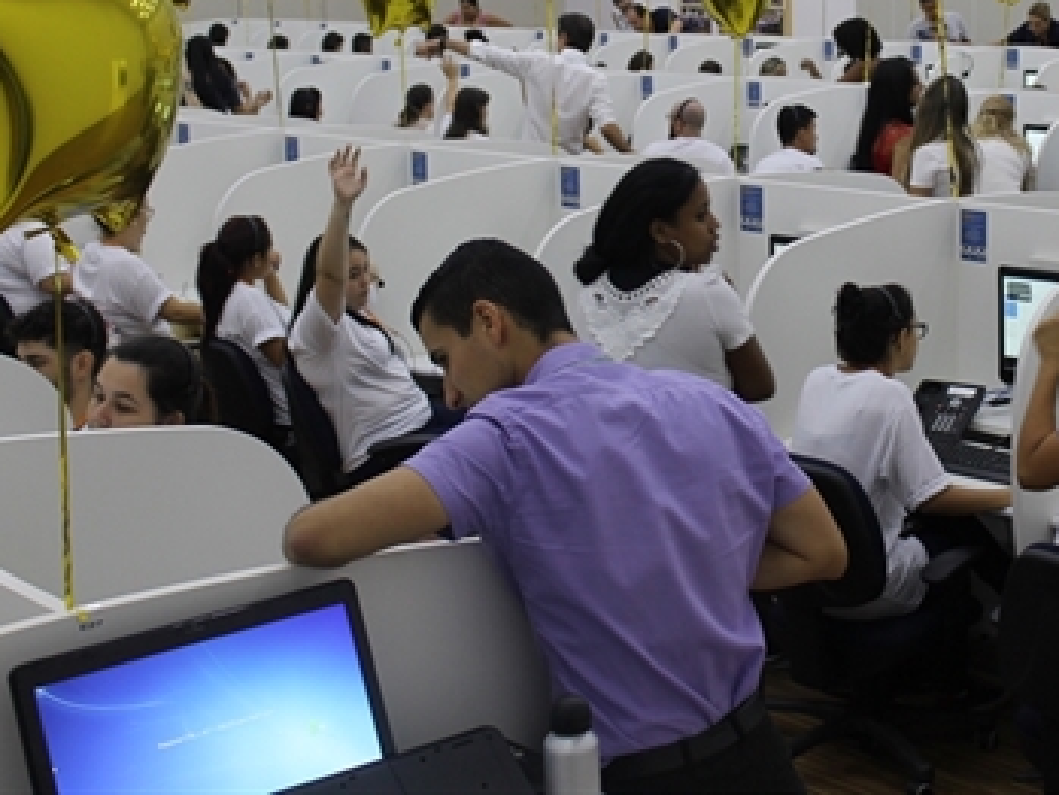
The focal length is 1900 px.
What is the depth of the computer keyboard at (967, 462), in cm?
421.1
